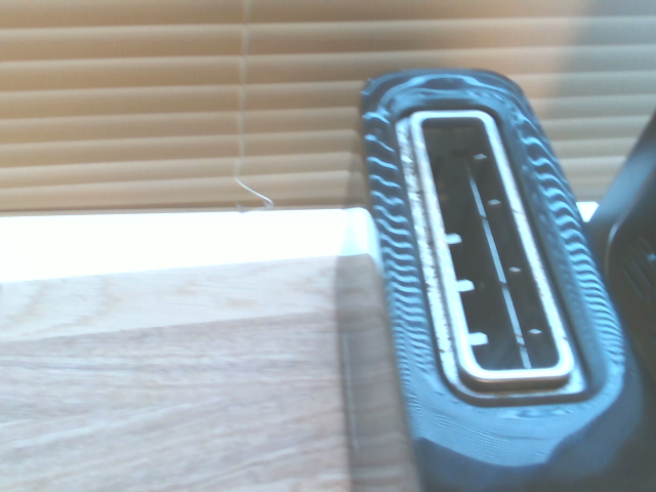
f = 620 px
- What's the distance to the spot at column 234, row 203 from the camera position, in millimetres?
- Roughly 434 mm
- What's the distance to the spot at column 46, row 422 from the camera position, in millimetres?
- Roughly 326 mm
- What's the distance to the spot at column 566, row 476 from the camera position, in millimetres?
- Roughly 183 mm
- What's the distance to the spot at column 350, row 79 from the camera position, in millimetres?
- Roughly 379 mm
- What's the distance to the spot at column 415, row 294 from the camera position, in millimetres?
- Roughly 217 mm
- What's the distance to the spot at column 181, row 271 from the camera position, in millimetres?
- Roughly 389 mm
